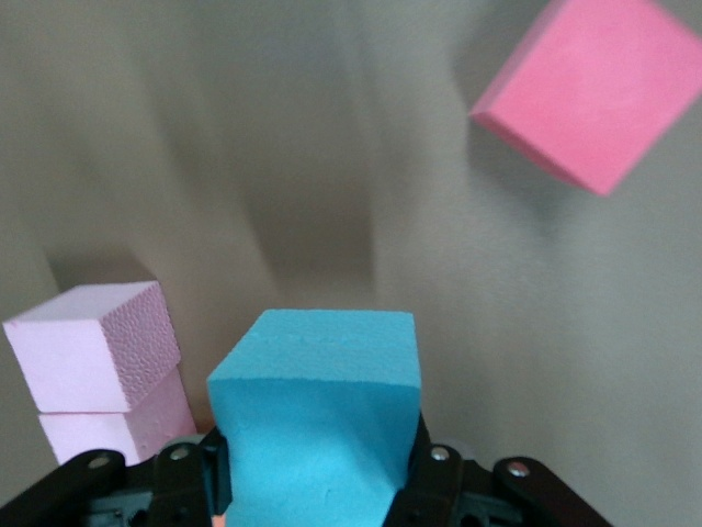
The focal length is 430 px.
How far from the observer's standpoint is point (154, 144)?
0.252 m

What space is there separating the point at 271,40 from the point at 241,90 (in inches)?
1.22

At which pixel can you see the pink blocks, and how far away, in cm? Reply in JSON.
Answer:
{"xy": [94, 362], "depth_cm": 23.7}

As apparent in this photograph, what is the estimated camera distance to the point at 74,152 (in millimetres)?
260

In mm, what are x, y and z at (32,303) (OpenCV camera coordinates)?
(-232, 25, 303)

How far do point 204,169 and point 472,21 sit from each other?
6.55 inches

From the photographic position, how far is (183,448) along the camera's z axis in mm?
115

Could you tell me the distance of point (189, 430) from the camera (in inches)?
12.21

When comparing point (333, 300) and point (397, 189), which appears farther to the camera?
point (333, 300)

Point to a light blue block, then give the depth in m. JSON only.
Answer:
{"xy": [317, 416], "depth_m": 0.115}

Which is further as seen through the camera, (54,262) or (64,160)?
(54,262)

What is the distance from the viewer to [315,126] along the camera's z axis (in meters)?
0.236

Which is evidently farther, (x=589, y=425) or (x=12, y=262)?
(x=12, y=262)

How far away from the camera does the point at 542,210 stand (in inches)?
9.17

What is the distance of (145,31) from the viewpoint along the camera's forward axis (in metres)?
0.232

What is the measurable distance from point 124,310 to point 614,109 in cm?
26.3

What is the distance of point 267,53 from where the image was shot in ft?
0.744

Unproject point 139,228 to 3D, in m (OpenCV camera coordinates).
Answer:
(-0.138, -0.025, 0.271)

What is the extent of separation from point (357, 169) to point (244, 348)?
0.140 meters
